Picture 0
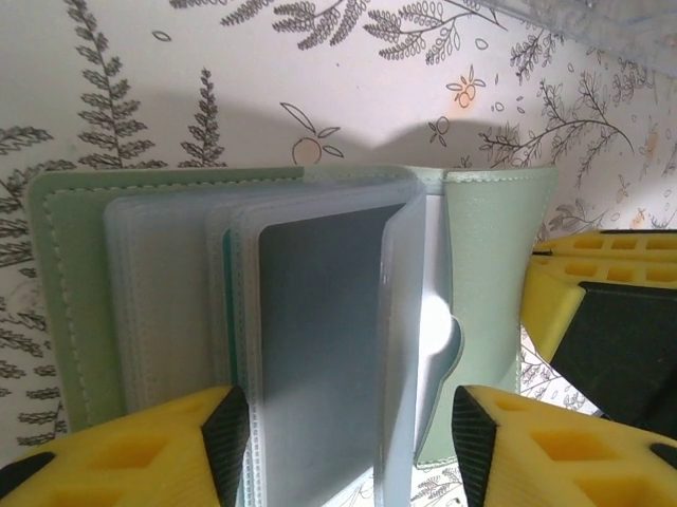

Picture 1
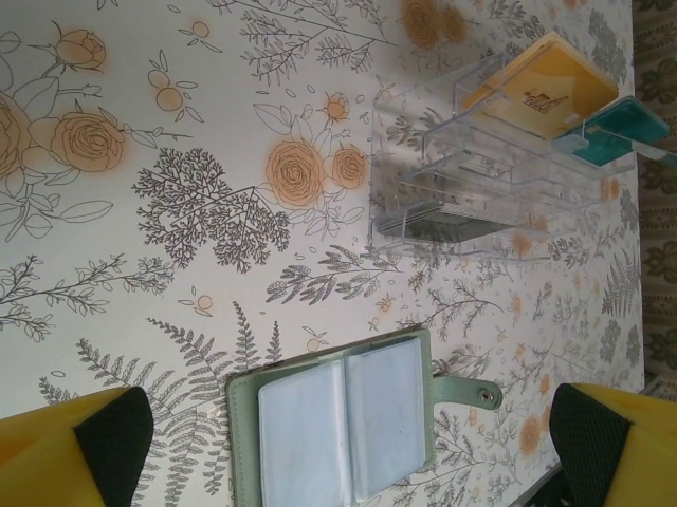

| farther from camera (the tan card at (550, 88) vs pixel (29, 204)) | tan card at (550, 88) |
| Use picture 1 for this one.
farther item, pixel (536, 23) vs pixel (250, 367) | pixel (536, 23) |
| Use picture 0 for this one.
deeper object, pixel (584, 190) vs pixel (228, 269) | pixel (584, 190) |
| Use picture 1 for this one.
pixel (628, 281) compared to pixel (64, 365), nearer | pixel (64, 365) |
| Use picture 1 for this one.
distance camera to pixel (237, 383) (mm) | 218 |
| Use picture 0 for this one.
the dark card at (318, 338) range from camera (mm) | 109 |
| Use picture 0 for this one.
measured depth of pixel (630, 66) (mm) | 201 |
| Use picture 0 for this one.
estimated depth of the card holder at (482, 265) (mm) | 129 |
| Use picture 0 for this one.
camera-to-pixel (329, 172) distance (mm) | 112 |
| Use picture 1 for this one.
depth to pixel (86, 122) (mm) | 179 |
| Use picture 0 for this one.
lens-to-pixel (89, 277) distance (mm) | 82 |
